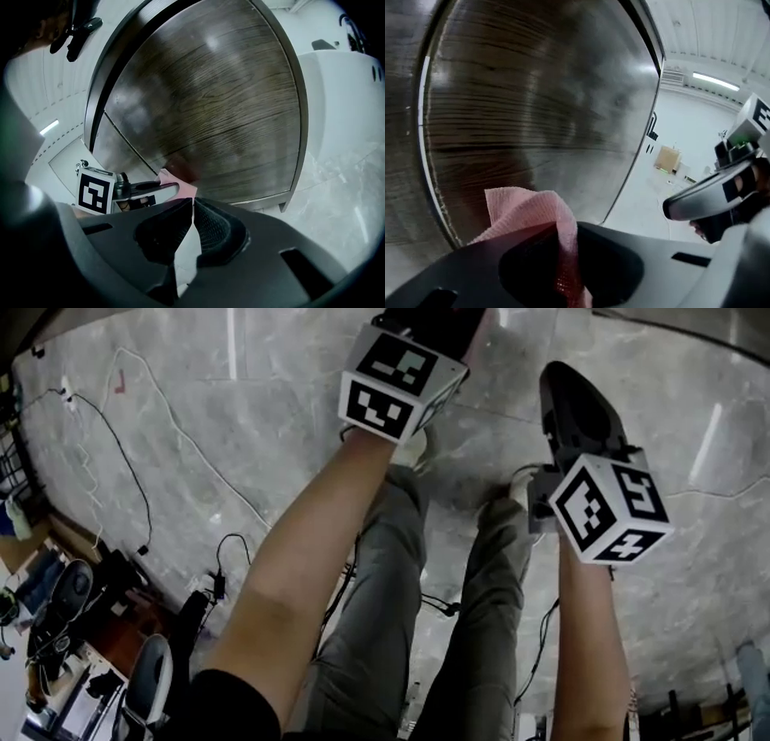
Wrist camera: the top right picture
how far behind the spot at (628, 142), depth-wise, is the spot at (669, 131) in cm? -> 303.2
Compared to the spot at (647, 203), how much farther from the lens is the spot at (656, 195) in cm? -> 22.4
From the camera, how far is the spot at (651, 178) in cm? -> 186.2
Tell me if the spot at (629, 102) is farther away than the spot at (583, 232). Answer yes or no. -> yes
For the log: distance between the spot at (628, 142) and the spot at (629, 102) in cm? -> 8.3
